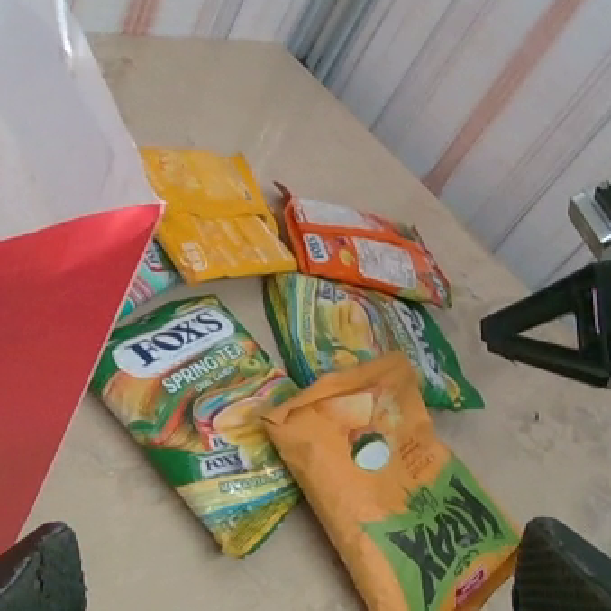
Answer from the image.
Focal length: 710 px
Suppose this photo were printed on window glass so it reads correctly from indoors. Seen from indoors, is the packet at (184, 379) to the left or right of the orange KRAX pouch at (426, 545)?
left
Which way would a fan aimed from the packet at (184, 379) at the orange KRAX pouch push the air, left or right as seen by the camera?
right
